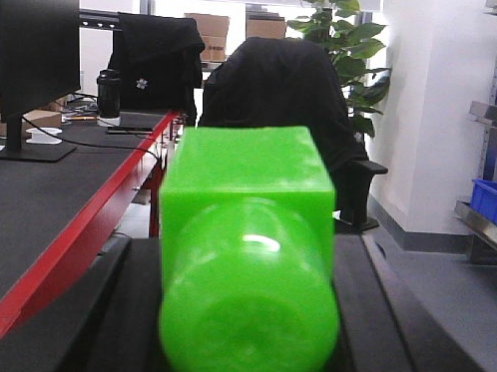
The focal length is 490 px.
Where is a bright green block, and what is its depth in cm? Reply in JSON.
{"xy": [249, 320], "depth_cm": 7.5}
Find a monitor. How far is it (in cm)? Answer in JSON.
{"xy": [36, 20], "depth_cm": 126.9}
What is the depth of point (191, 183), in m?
0.090
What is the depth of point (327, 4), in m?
3.033
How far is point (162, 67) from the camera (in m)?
2.132
